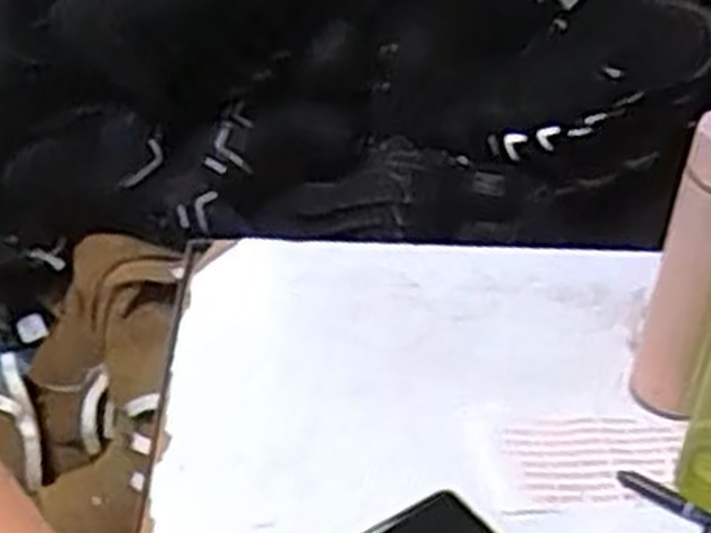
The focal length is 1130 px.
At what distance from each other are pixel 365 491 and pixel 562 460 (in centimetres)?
14.7

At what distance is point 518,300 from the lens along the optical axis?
96.8 centimetres

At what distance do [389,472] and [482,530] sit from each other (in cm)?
8.3

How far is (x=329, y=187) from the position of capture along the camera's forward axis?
165.1 cm

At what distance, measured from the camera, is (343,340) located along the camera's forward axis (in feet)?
2.985

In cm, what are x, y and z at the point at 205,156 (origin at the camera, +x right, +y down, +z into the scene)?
(-23.3, -17.0, 175.2)

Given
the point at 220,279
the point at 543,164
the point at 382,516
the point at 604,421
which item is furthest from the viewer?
the point at 543,164

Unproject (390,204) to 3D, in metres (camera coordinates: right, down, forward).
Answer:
(0.051, -0.089, 1.644)

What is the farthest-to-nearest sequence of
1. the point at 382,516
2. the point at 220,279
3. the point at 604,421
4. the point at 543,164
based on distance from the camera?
1. the point at 543,164
2. the point at 220,279
3. the point at 604,421
4. the point at 382,516

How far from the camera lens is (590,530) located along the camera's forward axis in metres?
0.752

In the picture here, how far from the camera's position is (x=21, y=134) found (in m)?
1.906

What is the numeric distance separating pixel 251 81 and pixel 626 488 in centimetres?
120.6

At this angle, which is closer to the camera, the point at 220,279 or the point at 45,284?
the point at 220,279

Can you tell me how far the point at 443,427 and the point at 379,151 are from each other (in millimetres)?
894

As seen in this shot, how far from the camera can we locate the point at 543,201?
5.489 ft

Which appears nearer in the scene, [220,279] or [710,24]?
[220,279]

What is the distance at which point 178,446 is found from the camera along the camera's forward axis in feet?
2.652

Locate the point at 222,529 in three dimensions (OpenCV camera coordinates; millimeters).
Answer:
(-90, 177, 750)

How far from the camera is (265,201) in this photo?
5.548ft

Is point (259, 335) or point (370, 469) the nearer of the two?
point (370, 469)

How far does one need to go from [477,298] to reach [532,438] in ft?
0.576

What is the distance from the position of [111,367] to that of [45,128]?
48.6cm

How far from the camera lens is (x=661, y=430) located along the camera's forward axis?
837mm
